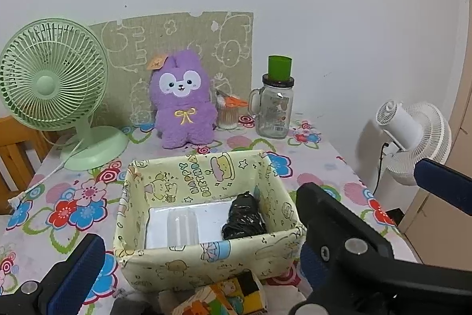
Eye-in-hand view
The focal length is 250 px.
Measured point to point, the yellow cartoon-print box at pixel [192, 178] and the purple plush toy at pixel [179, 87] are 246 millimetres apart.
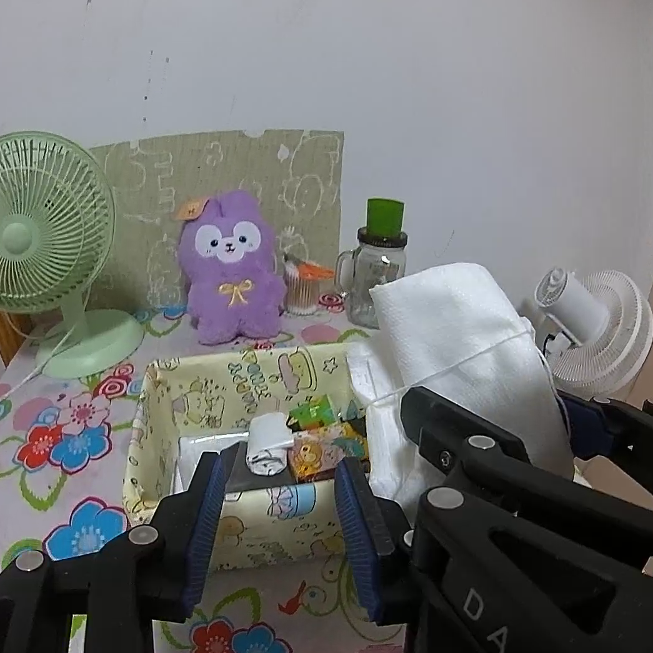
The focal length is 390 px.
Measured point to point, the yellow cartoon-print fabric bin at pixel [214, 394] and the green lid at pixel [384, 214] are 336 millimetres apart.
